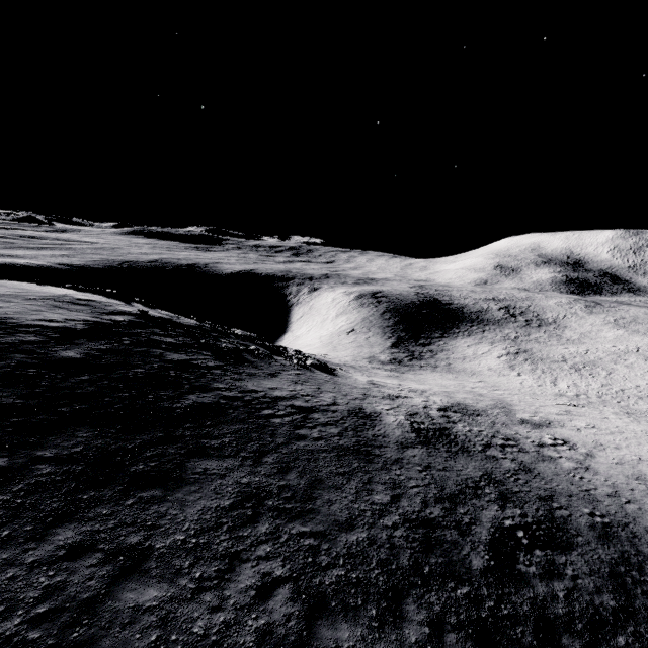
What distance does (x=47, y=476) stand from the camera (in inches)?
335

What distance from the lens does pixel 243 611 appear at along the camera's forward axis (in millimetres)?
6879

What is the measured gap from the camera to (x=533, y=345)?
204 feet

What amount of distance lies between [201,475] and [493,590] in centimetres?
905

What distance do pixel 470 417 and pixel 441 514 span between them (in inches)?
480

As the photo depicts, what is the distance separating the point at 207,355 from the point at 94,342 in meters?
5.54

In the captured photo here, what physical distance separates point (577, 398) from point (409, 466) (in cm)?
3624

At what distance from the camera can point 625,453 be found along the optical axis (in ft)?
64.9

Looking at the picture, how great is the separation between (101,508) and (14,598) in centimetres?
218

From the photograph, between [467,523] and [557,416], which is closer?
[467,523]

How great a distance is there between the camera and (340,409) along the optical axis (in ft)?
58.0

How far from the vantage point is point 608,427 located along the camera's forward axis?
24.3m

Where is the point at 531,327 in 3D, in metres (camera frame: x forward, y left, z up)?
(73.38, -46.89, -0.80)

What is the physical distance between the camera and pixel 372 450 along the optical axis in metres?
14.4

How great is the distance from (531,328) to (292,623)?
266 feet

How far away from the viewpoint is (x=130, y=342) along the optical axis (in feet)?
57.1

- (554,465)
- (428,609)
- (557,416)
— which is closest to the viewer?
(428,609)

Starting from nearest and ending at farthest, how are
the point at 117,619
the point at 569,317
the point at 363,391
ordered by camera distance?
the point at 117,619, the point at 363,391, the point at 569,317

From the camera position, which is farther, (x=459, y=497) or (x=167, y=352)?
(x=167, y=352)

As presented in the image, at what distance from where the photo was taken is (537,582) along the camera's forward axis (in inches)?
384

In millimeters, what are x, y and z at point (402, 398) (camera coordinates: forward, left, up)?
(23609, -5718, -5423)

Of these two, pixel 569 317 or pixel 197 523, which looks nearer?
pixel 197 523

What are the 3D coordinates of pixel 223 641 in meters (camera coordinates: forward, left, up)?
(6.29, 1.95, -6.16)
